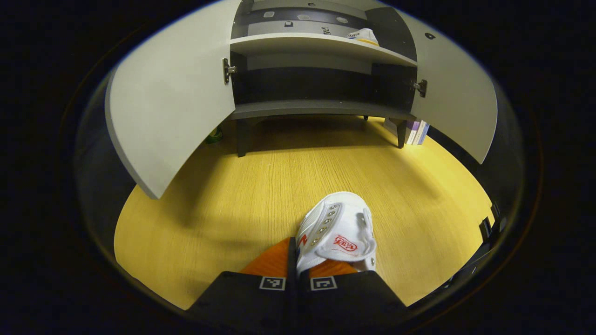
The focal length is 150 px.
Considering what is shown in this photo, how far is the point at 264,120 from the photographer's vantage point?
21.72 inches

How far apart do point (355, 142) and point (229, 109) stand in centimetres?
35.0

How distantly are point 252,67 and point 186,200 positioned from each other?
49.9cm

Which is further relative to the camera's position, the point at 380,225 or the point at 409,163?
the point at 409,163

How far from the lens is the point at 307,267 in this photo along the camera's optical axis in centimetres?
8.9

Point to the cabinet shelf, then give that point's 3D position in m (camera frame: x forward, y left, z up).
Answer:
(321,108), at (0.281, -0.050, 0.141)

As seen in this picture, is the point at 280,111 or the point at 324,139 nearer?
the point at 280,111

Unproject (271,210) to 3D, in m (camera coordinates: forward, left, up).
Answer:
(0.237, 0.043, -0.079)

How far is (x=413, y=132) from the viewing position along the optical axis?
14.61 inches

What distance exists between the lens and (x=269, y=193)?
26.6 cm

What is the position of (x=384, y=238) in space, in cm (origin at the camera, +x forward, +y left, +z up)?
(18.1, -13.7, -12.5)

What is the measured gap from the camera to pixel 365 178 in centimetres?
29.2

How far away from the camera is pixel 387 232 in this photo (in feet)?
0.623

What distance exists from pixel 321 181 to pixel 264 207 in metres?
0.123

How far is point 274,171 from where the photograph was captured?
0.315 m

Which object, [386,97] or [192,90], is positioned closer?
[192,90]

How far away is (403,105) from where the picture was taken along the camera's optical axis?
319 mm

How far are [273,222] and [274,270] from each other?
137 millimetres
